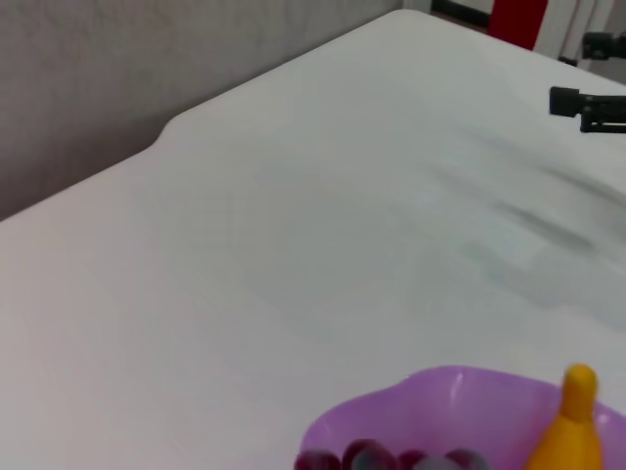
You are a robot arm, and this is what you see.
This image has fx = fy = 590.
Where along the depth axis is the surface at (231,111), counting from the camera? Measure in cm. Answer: 54.0 cm
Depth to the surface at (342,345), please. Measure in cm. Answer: 35.5 cm
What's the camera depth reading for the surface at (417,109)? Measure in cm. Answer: 55.6 cm
